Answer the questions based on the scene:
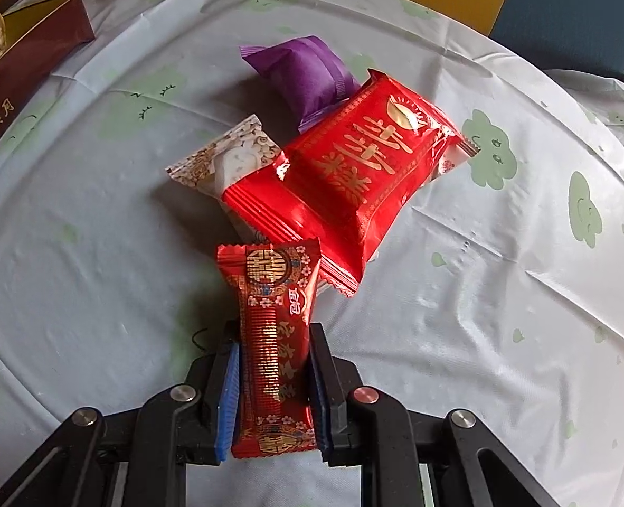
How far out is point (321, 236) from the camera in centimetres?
12.2

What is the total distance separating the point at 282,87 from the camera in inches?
6.00

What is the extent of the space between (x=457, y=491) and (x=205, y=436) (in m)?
0.060

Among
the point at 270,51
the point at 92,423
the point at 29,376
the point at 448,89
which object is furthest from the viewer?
the point at 448,89

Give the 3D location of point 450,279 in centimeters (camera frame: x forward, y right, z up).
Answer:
(14.3, 6.5, -1.2)

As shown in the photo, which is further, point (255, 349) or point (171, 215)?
point (171, 215)

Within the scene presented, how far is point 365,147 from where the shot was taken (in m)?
0.128

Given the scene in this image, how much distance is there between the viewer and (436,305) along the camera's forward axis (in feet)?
0.450

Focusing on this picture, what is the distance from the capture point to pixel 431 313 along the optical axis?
5.33 inches

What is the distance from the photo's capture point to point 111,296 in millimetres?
118

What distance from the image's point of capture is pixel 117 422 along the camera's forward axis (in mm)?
64

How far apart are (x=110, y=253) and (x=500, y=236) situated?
0.194 metres

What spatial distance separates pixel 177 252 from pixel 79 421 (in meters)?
0.084

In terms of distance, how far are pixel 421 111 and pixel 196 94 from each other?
0.406ft

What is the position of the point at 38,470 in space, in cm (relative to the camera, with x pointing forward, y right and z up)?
(3.8, -5.6, -4.8)

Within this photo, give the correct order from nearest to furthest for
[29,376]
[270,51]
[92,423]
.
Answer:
[92,423] < [29,376] < [270,51]

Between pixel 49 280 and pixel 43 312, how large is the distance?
16 mm

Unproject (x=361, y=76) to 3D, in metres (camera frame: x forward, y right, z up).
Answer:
(0.186, 0.035, 0.113)

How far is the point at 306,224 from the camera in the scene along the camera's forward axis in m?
0.122

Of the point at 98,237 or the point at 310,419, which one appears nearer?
the point at 310,419

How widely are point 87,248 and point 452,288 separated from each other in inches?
6.68

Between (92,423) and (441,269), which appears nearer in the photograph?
(92,423)

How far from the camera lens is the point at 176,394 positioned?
0.241 feet
